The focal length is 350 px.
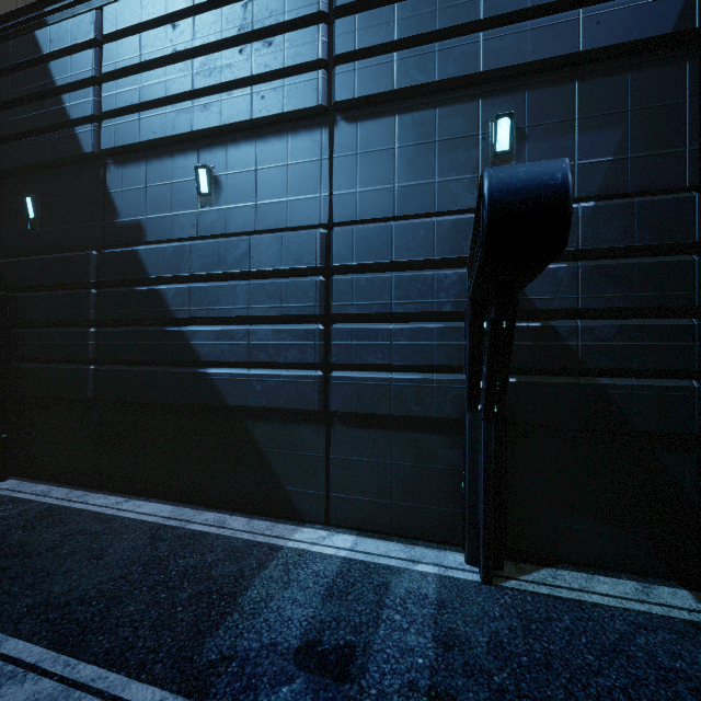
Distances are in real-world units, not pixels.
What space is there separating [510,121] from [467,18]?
202 cm

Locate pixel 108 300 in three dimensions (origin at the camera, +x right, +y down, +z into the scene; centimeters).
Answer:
(-578, -119, 839)

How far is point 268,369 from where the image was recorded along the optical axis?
7238 mm

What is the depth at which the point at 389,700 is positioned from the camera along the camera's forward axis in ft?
11.5

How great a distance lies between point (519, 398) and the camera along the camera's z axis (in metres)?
5.82

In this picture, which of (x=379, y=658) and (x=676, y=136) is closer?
(x=379, y=658)

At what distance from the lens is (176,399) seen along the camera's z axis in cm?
779

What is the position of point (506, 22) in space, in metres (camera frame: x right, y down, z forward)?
(2.69, -5.65, 6.04)

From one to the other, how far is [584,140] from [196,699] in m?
9.08

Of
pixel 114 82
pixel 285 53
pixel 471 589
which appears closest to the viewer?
pixel 471 589

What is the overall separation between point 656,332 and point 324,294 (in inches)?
215

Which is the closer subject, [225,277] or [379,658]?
[379,658]

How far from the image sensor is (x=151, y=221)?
27.3 feet

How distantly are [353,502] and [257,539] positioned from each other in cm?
188

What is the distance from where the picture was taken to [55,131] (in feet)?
30.2

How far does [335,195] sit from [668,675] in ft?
27.1

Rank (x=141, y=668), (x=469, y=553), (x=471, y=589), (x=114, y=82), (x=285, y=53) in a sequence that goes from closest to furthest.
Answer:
(x=141, y=668) → (x=471, y=589) → (x=469, y=553) → (x=285, y=53) → (x=114, y=82)

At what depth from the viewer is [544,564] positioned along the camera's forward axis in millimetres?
5801

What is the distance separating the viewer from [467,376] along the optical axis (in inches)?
215

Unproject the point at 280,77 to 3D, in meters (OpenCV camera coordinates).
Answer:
(-1.45, -5.69, 7.29)

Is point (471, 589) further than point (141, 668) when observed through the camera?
Yes

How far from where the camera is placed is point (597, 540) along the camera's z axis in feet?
18.6

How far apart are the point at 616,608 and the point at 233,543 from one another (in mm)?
5950
